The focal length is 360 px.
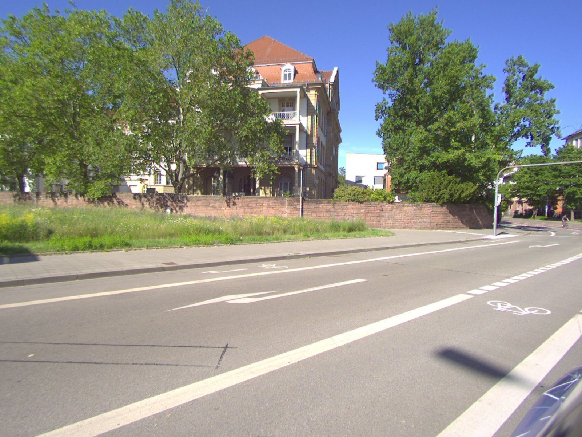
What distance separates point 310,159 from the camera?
139 ft

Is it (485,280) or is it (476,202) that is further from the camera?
(476,202)

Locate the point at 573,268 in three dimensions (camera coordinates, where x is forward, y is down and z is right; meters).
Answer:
(11.20, 1.41, 8.23)

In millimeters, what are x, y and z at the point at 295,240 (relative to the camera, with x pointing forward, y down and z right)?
(16363, 962, 180)

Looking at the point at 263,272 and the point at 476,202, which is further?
the point at 476,202

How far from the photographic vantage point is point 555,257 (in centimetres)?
1414

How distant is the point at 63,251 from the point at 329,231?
538 inches

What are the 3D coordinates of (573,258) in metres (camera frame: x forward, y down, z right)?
(13.94, 1.39, 10.26)

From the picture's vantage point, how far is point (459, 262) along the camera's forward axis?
12.1m

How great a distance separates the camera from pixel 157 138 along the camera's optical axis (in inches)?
1243

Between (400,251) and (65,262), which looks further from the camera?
(400,251)

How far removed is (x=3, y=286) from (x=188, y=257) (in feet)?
15.0

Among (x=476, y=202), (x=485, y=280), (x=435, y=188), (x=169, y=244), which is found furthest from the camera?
(x=476, y=202)

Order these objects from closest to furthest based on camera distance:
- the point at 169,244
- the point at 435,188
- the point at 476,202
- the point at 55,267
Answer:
the point at 55,267, the point at 169,244, the point at 435,188, the point at 476,202

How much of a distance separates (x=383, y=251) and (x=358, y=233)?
5.65 meters

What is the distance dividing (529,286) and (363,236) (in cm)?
1184

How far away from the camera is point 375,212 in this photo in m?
30.9

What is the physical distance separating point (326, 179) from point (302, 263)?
42872mm

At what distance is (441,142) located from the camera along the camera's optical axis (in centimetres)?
3570

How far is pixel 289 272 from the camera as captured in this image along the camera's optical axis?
9.10 m

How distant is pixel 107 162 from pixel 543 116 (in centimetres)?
3591

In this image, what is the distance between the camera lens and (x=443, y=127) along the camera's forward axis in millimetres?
33191

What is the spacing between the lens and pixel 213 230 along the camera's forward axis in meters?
15.5
